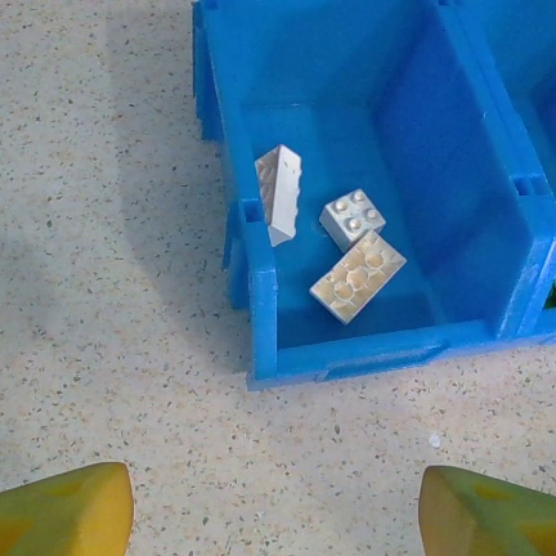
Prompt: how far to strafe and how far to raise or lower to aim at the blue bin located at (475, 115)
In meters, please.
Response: Just 0.110 metres right and 0.043 metres up.

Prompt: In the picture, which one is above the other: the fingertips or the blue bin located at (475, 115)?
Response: The blue bin located at (475, 115) appears above the fingertips in the picture.

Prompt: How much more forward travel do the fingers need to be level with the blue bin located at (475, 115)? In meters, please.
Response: About 0.231 metres.

